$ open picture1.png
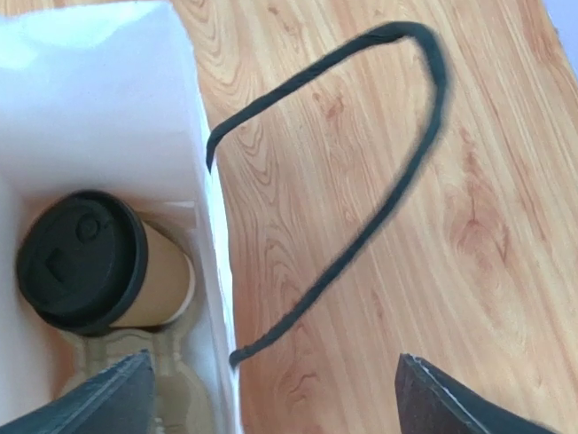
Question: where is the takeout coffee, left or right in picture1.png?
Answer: Left

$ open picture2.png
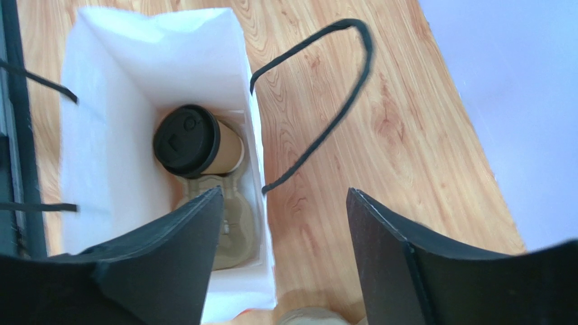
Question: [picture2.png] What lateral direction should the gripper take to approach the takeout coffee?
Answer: Left

